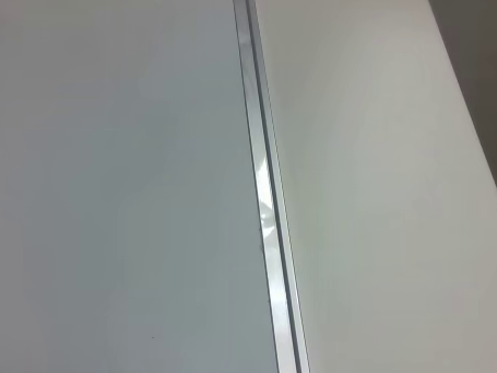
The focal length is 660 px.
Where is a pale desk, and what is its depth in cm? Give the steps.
Position in the image: (375, 213)
Edges: (287, 217), (495, 186)
Size in the image = √((495 − 287)² + (217 − 186)²) = 210 px
Physical size ≈ 15.6 cm
Depth = focal length × physical size ÷ size in the image = 660 × 15.6 ÷ 210 = 49.0 cm
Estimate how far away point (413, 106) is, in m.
0.52
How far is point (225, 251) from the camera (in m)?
0.43
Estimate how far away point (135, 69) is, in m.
0.52
